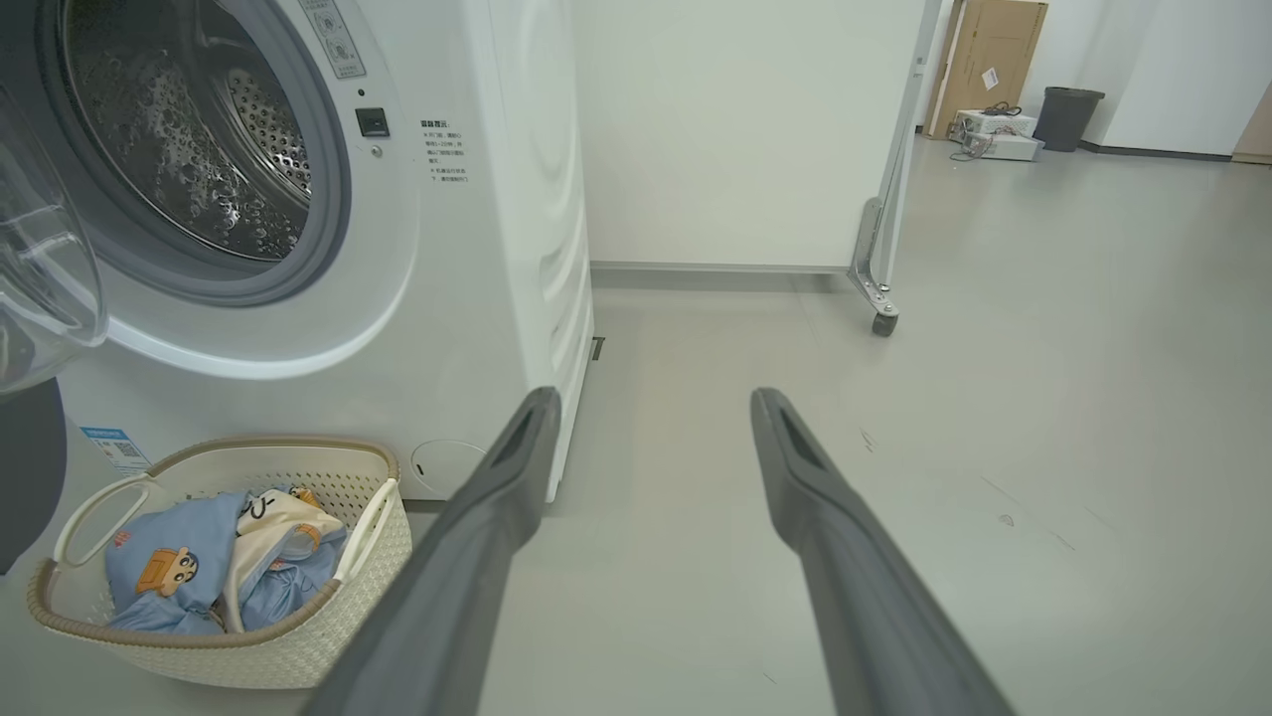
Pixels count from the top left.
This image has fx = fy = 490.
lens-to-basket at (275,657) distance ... 40.9 cm.
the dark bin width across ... 21.7 cm.
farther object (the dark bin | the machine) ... The dark bin.
